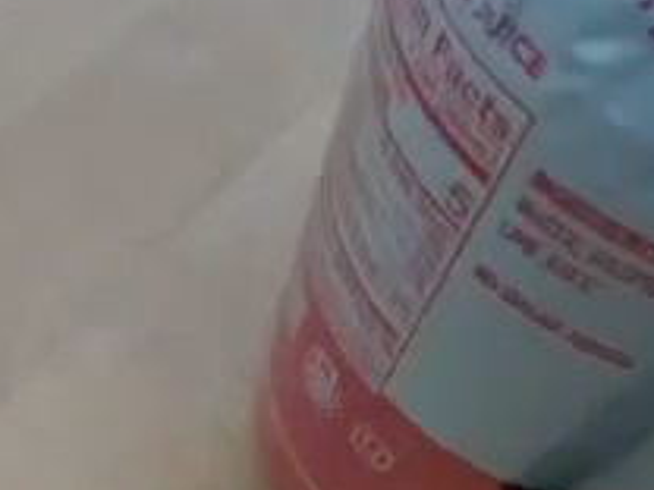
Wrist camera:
Operator: is the spot at pixel column 174, row 315 closer than 11 cm to the camera
Robot: nope
Operator: Given the spot at pixel column 77, row 32 and the spot at pixel column 551, row 98, return the one closer to the camera.
Robot: spot at pixel column 551, row 98
Operator: What depth would a depth sensor at the camera report for the spot at pixel column 7, row 246 (cm)? Digits only.
Robot: 18.8
Operator: Estimate depth: the spot at pixel column 444, row 384. I need it in cm. Digits only.
Robot: 11.2
Operator: does the spot at pixel column 234, row 450 exceed 10 cm in distance from the camera
Robot: yep
Operator: Need depth of the spot at pixel column 315, row 365 from the camera. I need it in cm. Digits only.
Robot: 13.0
Operator: Can you measure the spot at pixel column 315, row 365 to the spot at pixel column 7, row 246 (cm)? Digits only.
Robot: 8.3
Operator: Checking: how far is the spot at pixel column 444, row 384 from the spot at pixel column 174, row 315 (cm)? Digits only.
Robot: 8.5
